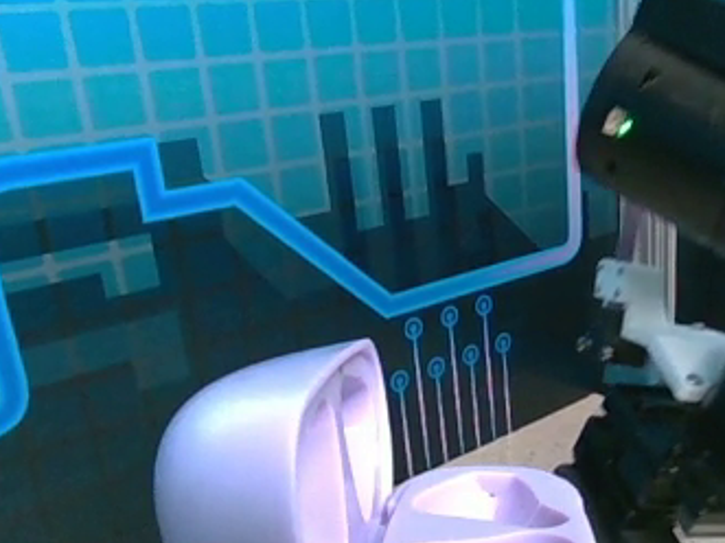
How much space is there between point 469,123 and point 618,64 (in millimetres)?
429

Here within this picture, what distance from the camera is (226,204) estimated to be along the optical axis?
1.880 ft

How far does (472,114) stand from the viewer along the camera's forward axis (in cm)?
67.2

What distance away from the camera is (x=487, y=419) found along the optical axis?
72.9 cm

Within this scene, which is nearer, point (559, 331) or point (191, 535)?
point (191, 535)

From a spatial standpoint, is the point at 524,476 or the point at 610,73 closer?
the point at 524,476

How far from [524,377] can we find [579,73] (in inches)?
10.56

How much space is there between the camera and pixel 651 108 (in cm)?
24.0

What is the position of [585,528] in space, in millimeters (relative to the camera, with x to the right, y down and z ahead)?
(21, 24, 75)

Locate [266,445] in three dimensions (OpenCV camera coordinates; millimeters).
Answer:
(-7, 13, 62)

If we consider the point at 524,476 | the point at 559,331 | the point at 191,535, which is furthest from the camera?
the point at 559,331

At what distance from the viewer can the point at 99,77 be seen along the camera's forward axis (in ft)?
1.709

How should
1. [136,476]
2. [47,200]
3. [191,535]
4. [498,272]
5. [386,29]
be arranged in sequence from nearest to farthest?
[191,535]
[47,200]
[136,476]
[386,29]
[498,272]

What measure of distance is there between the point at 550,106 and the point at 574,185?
7.6 centimetres

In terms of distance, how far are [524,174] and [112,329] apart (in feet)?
1.157

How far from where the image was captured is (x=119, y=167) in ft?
1.750

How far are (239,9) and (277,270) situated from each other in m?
0.167

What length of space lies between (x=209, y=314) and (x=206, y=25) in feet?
0.591

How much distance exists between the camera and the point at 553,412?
775 mm

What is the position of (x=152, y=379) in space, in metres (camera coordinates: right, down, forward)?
(-0.132, 0.070, 0.561)

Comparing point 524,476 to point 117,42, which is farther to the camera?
point 117,42

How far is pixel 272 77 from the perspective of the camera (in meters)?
0.579

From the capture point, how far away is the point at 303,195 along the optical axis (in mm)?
603
